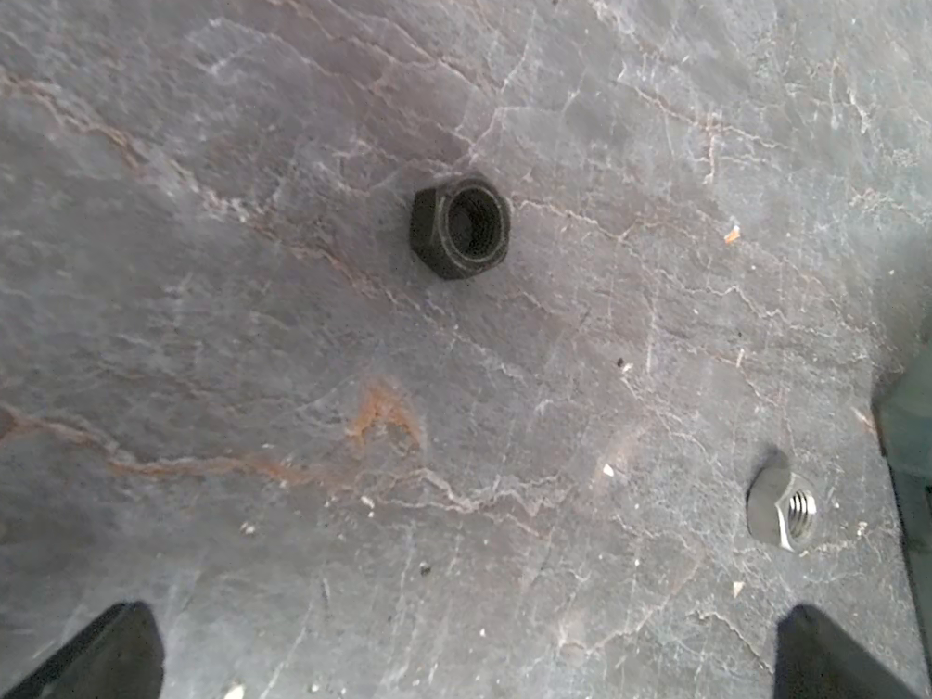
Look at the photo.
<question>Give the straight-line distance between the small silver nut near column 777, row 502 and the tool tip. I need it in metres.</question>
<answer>Around 0.156 m, I'd say.</answer>
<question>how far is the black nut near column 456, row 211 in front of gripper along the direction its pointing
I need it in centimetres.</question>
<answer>Still 7.5 cm.</answer>
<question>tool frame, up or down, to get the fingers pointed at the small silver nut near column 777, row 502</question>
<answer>Go down.</answer>
